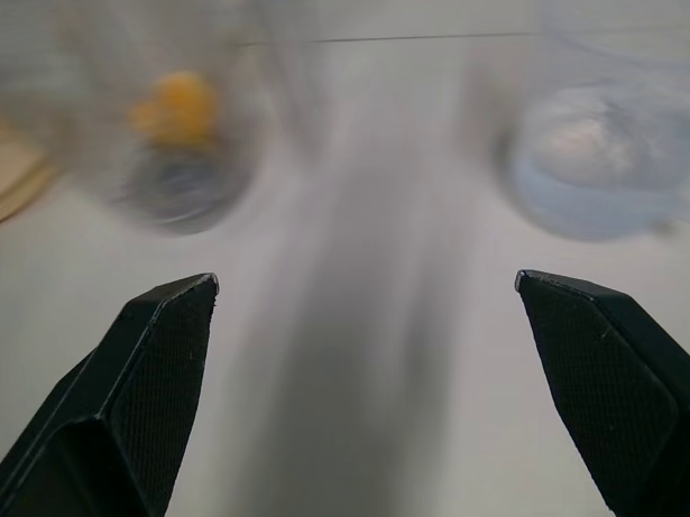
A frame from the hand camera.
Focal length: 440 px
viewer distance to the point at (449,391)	0.201 m.
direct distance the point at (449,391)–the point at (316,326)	0.073 m.
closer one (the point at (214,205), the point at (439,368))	The point at (439,368).
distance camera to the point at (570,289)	0.083 m.
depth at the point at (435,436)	0.192 m.
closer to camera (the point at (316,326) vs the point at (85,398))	The point at (85,398).
